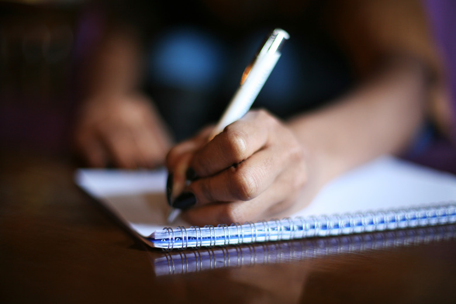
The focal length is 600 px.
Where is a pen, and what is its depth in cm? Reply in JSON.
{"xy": [245, 90], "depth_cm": 35.2}
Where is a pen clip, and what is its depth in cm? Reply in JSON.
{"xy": [266, 48], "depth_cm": 34.8}
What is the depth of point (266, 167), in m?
0.327
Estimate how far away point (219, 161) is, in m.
0.325
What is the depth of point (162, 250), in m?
0.303
